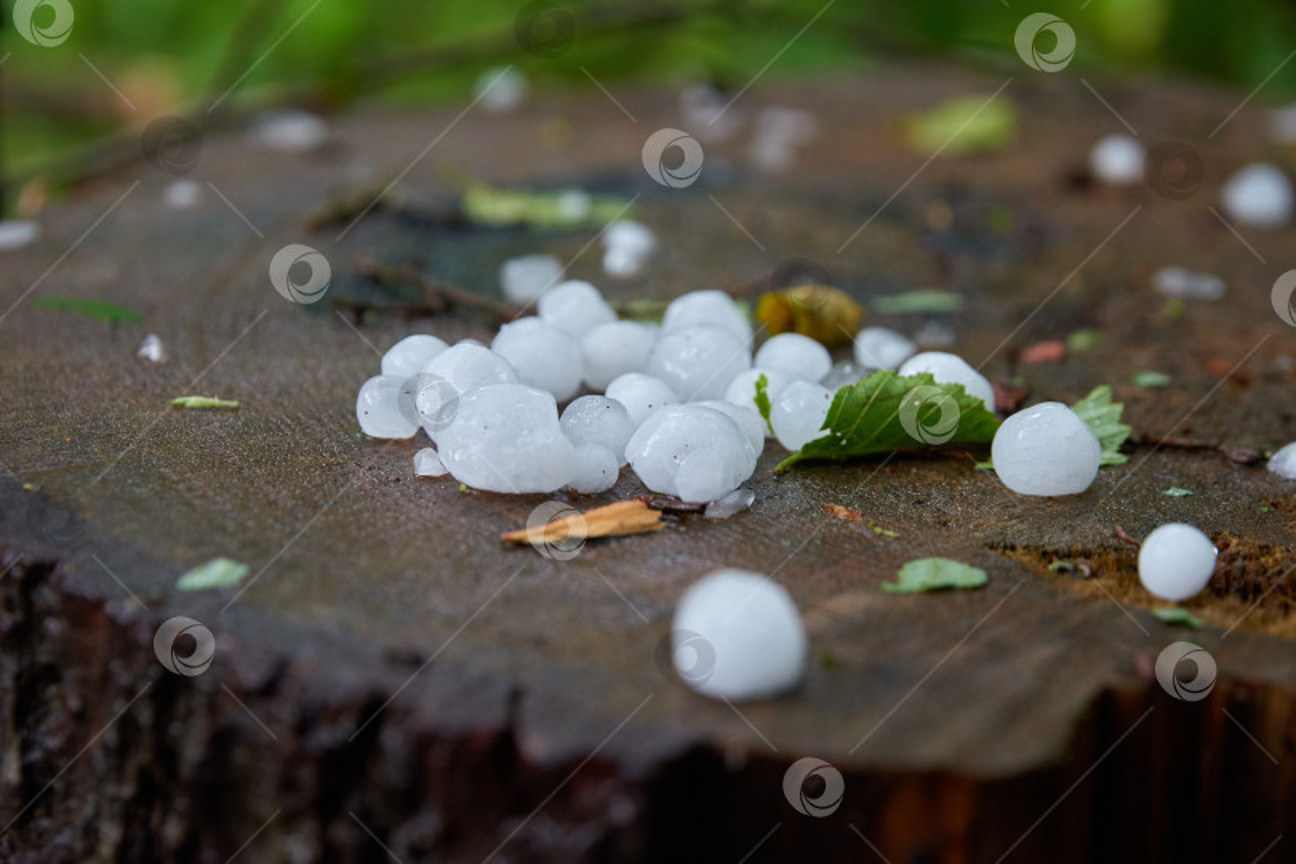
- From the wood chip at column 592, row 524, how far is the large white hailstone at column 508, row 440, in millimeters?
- Around 17 mm
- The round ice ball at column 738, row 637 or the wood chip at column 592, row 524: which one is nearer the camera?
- The round ice ball
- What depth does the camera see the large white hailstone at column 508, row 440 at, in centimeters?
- Around 25.7 cm
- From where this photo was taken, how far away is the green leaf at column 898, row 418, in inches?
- Around 10.9 in
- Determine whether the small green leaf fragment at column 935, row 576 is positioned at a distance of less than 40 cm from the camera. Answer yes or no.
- Yes
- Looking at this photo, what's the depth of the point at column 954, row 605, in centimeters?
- Around 23.7 cm
